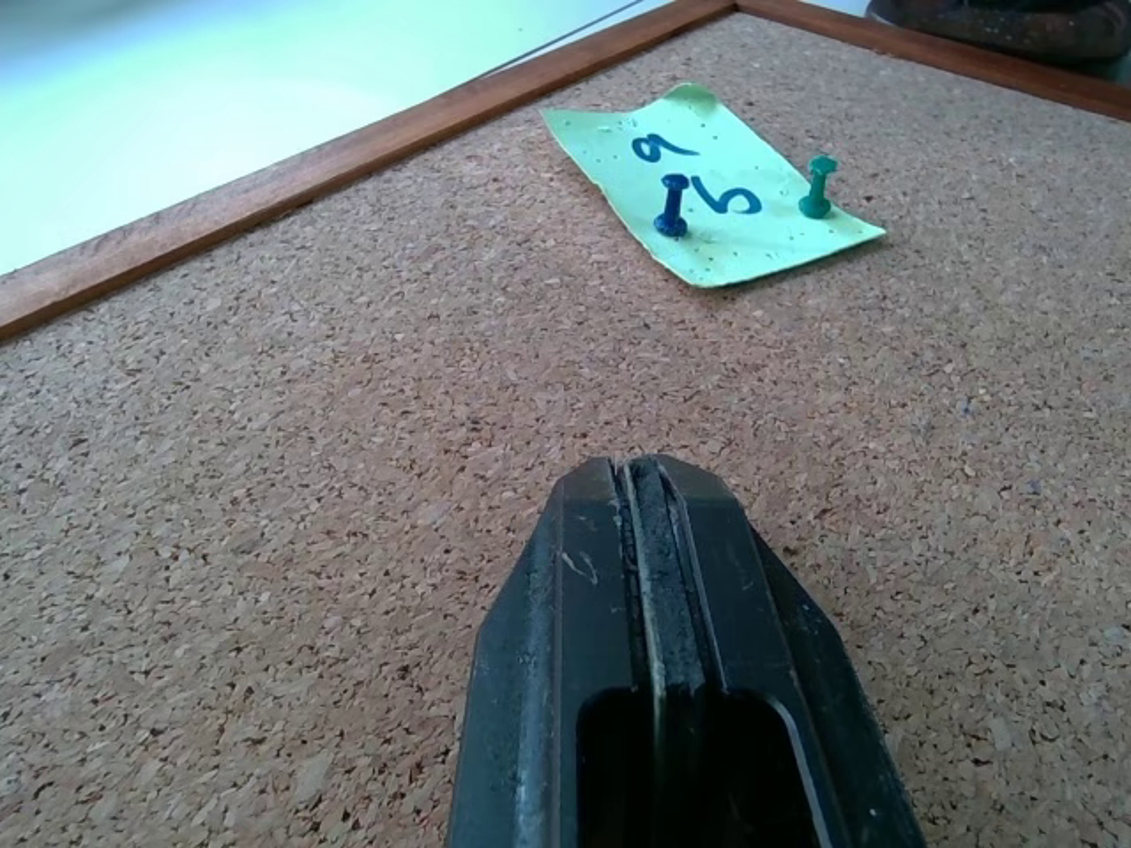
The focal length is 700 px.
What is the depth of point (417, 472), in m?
0.114
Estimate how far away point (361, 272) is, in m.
0.149
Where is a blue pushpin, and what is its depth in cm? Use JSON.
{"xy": [668, 225], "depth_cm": 15.8}
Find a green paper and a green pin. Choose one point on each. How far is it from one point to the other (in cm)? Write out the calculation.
Green paper: pixel (728, 246), depth ≈ 15.6 cm
Green pin: pixel (815, 204), depth ≈ 16.2 cm
Gap in the image plane ≈ 2.5 cm
Depth gap = 16.2 − 15.6 = 0.6 cm
Distance = √(gap in the image plane² + depth gap²) = √(2.5² + 0.6²) = 2.6 cm
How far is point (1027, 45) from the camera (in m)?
0.226
